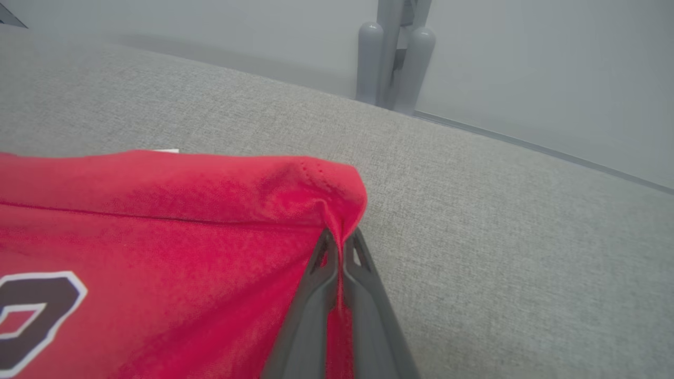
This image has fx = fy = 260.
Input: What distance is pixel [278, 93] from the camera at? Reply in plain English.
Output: I'd estimate 205 mm.
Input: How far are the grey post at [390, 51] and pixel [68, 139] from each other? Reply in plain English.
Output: About 379 mm, straight-line.
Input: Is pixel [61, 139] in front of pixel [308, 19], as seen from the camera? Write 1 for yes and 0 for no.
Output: 1
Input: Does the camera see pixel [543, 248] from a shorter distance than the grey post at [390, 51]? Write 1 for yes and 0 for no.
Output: 1
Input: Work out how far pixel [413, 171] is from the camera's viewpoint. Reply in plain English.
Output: Looks like 184 mm.
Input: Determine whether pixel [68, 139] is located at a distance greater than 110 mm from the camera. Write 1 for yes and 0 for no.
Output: 1
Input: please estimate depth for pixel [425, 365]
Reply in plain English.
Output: Maybe 132 mm.
